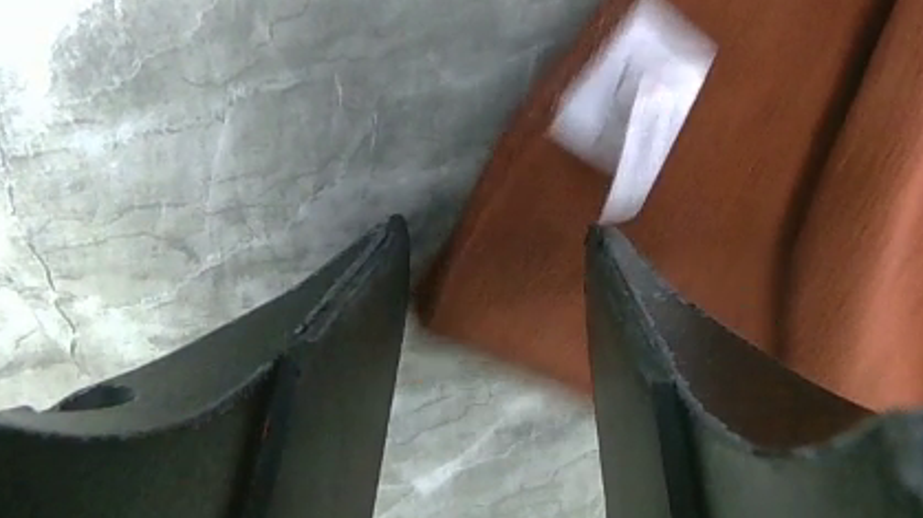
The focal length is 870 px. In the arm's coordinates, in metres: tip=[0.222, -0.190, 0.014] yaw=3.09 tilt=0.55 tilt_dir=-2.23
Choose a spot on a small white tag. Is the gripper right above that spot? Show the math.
Small white tag: at (620, 120)
Going straight down, the gripper lands at: (485, 231)
Error right in the image ≈ 0.023 m
Error up in the image ≈ 0.019 m
Image right, in the arm's axes = (cos(yaw), sin(yaw)) = (cos(3.09), sin(3.09)) = (-0.999, 0.052)
Image up, in the arm's axes = (-sin(yaw), cos(yaw)) = (-0.052, -0.999)
Move = error right × image right + error up × image up = 0.023 × (-0.999, 0.052) + 0.019 × (-0.052, -0.999) = (-0.024, -0.018) m
New position = tip + move = (0.222, -0.190) + (-0.024, -0.018) = (0.198, -0.208) m
Distance to move = √((-0.024)² + (-0.018)²) = 0.030 m
Lined up (within 0.02 m)? 0.030 ≥ 0.02, so no
